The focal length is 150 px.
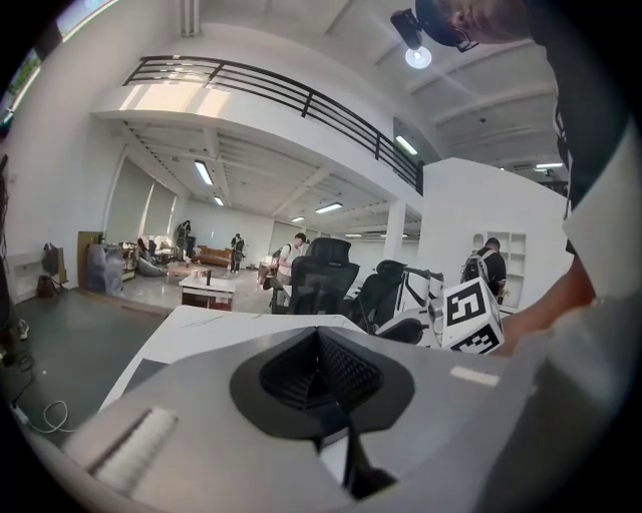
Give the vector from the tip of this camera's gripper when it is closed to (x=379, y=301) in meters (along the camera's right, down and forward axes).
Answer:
(0.632, 0.446, 1.331)

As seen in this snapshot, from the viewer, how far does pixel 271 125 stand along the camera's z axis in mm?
1475

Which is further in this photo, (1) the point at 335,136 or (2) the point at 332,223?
(2) the point at 332,223

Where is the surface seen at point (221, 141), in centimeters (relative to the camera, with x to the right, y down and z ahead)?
(-158.8, -184.2, 191.6)

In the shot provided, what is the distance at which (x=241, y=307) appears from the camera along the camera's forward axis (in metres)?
2.62

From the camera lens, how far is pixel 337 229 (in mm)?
5592

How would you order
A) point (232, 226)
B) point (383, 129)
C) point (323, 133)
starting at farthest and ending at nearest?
point (232, 226) > point (383, 129) > point (323, 133)

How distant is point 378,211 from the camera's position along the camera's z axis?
12.462 feet

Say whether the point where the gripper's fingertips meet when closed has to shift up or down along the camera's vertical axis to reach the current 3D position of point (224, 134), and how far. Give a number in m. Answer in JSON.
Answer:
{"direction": "up", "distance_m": 1.868}

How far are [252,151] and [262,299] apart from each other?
297.5 centimetres

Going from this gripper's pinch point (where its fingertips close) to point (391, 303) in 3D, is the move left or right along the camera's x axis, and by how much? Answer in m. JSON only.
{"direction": "right", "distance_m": 1.083}

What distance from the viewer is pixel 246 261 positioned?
5.20m

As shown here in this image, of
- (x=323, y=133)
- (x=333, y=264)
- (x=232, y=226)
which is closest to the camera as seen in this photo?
(x=333, y=264)

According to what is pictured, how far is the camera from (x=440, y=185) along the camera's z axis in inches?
103.24

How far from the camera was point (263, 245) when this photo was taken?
544.4 cm

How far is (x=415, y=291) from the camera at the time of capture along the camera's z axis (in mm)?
1880

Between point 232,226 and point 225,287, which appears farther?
point 232,226

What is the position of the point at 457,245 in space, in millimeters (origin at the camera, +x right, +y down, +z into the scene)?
(2610, -121, 2202)

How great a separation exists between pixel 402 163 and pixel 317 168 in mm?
2213

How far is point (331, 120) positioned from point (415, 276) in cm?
280.6

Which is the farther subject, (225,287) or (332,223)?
(332,223)

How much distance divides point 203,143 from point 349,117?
8.696 ft

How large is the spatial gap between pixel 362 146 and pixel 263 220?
13.565 ft

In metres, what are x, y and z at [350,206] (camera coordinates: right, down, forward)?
(0.985, -1.347, 4.283)

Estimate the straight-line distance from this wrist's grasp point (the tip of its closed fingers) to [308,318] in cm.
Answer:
58.8

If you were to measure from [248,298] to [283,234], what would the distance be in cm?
289.9

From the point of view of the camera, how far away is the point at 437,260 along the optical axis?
252.6 cm
